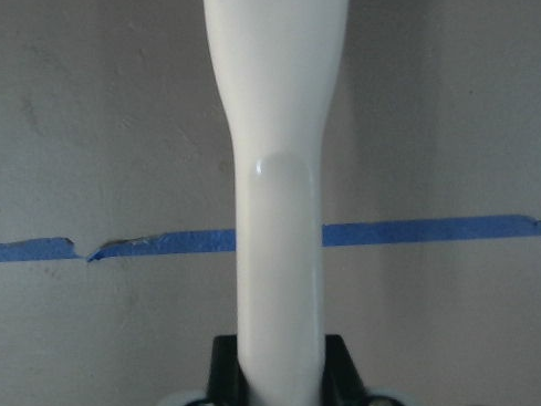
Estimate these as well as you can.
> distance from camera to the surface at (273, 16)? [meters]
Close to 0.140 m.
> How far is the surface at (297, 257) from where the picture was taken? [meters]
It's roughly 0.139 m from the lens.
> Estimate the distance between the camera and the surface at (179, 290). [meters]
Close to 0.222 m.
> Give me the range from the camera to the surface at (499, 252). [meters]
That's 0.221 m.
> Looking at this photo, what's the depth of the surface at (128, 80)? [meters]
I'd estimate 0.194 m.
